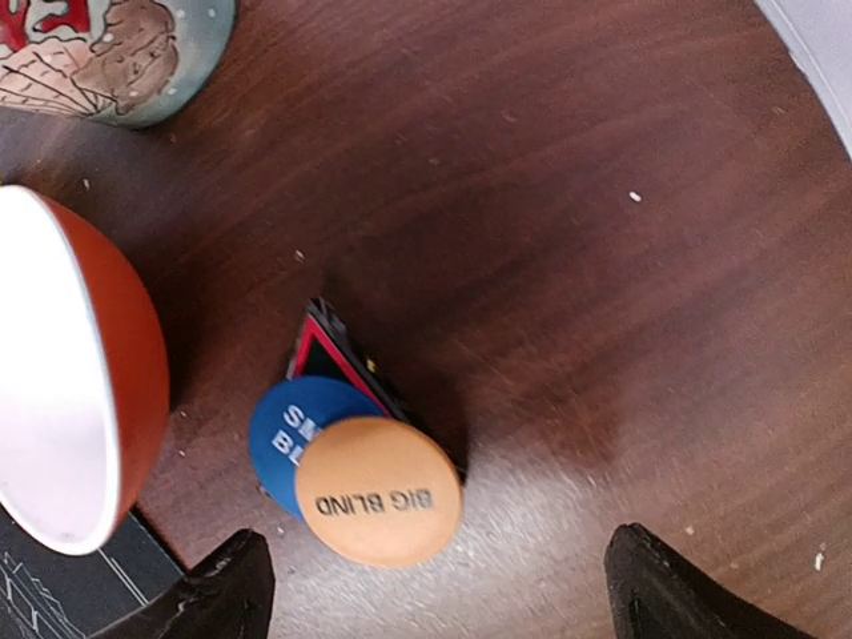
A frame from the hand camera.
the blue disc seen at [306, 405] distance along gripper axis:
1.6 inches.
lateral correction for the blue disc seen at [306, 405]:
1.5 inches left.
